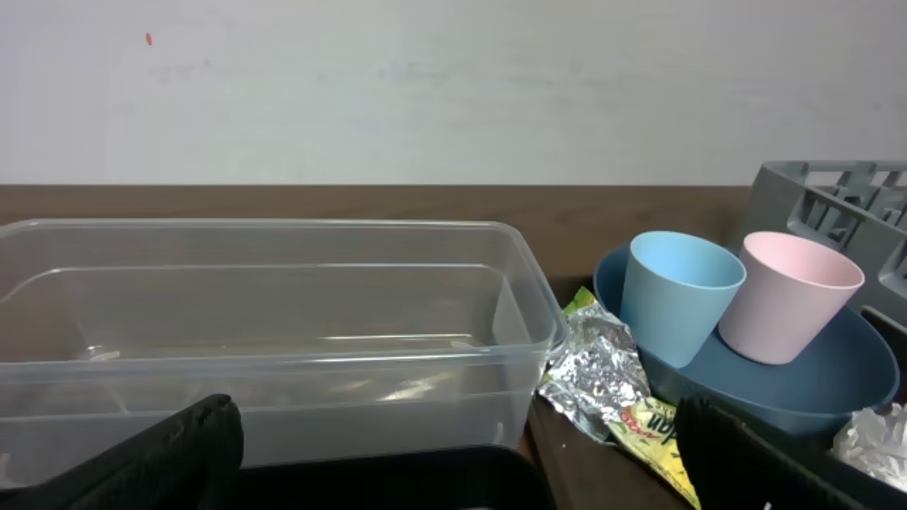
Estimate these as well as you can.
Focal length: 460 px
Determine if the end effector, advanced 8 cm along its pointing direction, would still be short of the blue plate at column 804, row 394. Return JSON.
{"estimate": true}
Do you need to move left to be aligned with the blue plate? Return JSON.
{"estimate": false}
